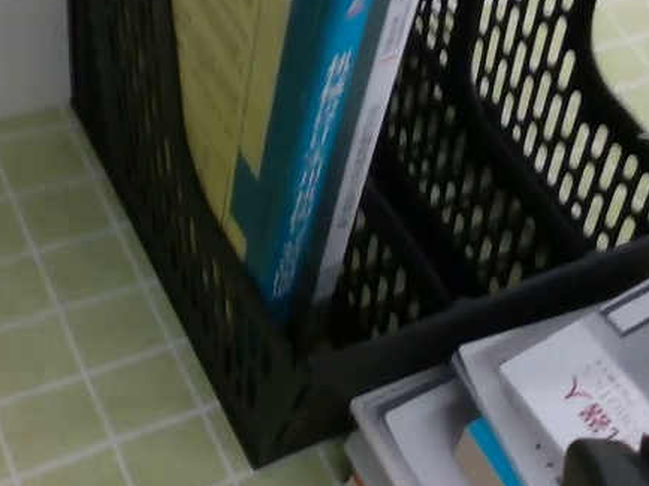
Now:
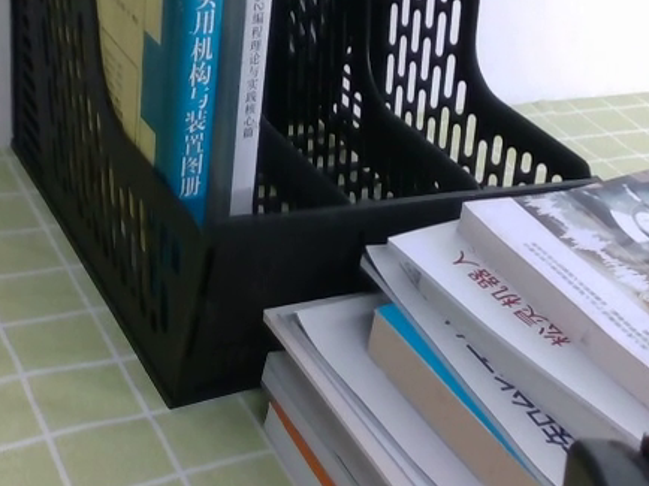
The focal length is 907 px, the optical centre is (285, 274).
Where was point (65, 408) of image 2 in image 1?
[156, 478]
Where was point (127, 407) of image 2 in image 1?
[214, 471]
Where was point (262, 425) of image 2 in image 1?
[342, 485]
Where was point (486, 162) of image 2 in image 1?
[585, 149]
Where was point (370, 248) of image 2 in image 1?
[463, 350]
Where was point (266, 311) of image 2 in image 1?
[354, 402]
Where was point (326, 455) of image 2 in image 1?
out of view
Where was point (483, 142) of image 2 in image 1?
[586, 126]
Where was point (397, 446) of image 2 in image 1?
out of view
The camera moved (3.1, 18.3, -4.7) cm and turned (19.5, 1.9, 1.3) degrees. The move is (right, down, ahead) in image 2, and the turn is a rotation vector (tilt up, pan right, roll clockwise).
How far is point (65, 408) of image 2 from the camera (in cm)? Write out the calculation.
Match in image 1: (156, 478)
Lens distortion: small
Corrected for the turn = (156, 478) rotated by (-19.5, -1.9, -1.3) degrees = (112, 851)
Disparity in y = 851 - 408 = 443 px
Pixels from centre = 851 - 274 = 577 px
Depth = (focal length · move down - pixels from centre · move ahead) / disparity = (907 · 18.3 - 577 · (-4.7)) / 443 = (16598.1 - (-2711.9)) / 443 = 19310 / 443 = 43.6 cm
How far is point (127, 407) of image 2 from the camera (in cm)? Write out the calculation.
Match in image 1: (214, 471)
Lens distortion: small
Corrected for the turn = (214, 471) rotated by (-19.5, -1.9, -1.3) degrees = (179, 839)
Disparity in y = 839 - 407 = 432 px
Pixels from centre = 839 - 274 = 565 px
Depth = (focal length · move down - pixels from centre · move ahead) / disparity = (907 · 18.3 - 565 · (-4.7)) / 432 = (16598.1 - (-2655.5)) / 432 = 19253.6 / 432 = 44.6 cm
